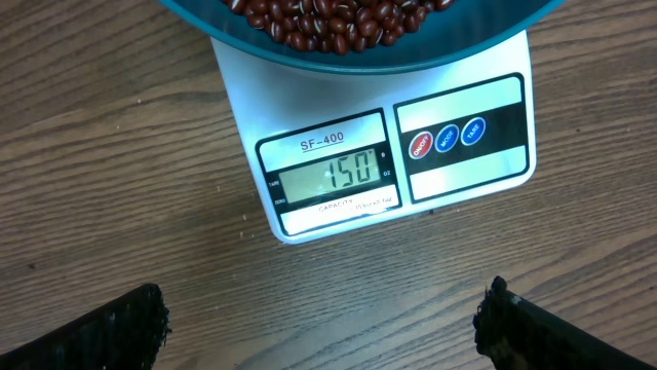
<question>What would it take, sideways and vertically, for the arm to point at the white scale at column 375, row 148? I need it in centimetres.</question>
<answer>2.4 centimetres to the right; 1.2 centimetres up</answer>
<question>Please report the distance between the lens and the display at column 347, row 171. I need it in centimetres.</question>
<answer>Approx. 17.9 centimetres</answer>
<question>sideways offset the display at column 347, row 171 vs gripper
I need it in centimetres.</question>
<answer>1.0 centimetres to the right</answer>
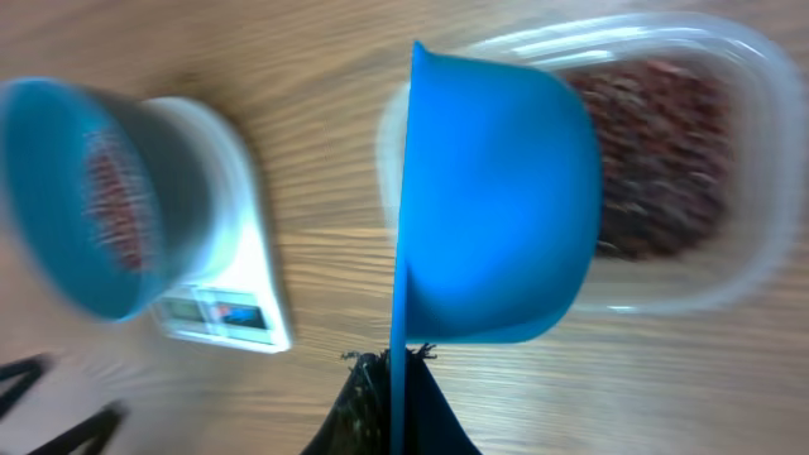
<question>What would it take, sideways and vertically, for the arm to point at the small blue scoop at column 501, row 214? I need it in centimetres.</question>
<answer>2.4 centimetres to the right; 3.3 centimetres up</answer>
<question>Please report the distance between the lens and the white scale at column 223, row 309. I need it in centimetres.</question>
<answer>Approx. 36.4 centimetres</answer>
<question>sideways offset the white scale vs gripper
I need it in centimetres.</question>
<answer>16.0 centimetres to the left</answer>
